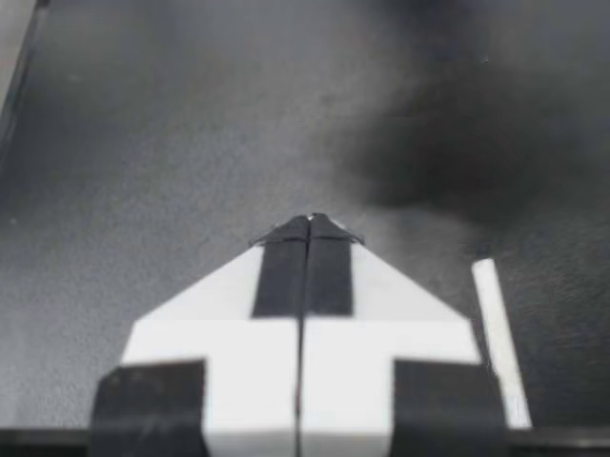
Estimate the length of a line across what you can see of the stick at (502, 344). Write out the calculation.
True span ≈ 1.2 cm
Endpoints: (488, 348), (513, 342)
Span in pixels = sqrt((513 - 488)^2 + (348 - 342)^2) = 26 px
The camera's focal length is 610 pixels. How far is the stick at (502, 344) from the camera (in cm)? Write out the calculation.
Depth = focal length * true span / span in pixels = 610 * 1.2 / 26 = 28.2 cm
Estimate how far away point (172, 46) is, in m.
0.46
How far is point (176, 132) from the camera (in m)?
0.41
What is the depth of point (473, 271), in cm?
30.4
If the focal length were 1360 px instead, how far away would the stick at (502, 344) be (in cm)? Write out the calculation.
Depth = focal length * true span / span in pixels = 1360 * 1.2 / 26 = 62.8 cm
